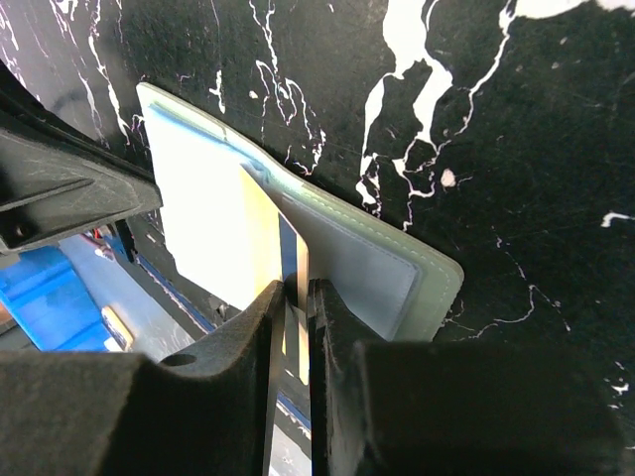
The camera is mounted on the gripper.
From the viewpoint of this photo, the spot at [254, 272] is 0.177 m away.
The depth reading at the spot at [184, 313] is 0.327 m.
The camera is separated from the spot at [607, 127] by 0.070 m.
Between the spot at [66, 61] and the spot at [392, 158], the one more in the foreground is the spot at [392, 158].
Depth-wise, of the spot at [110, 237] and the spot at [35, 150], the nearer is the spot at [35, 150].
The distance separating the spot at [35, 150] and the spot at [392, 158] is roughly 0.177 m.
